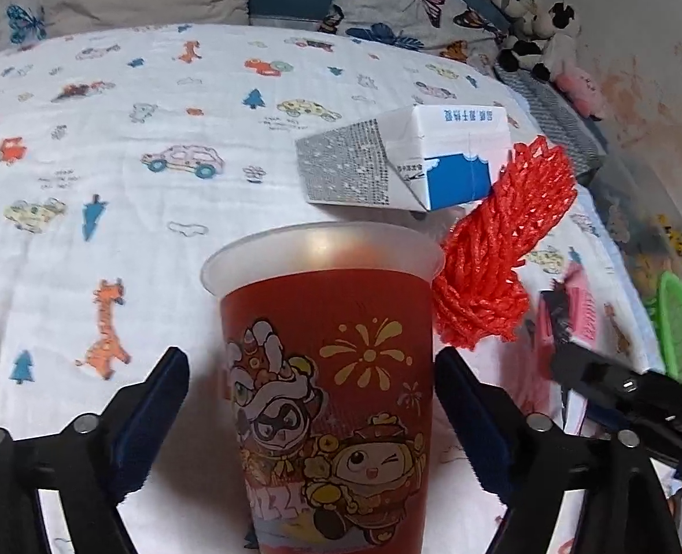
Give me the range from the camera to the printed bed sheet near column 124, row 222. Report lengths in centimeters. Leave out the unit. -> 17.2
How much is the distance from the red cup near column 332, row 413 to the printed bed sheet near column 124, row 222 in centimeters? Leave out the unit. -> 15.9
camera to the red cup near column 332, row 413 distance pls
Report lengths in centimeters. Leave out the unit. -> 8.8
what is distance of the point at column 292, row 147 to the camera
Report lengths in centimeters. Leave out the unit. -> 23.7
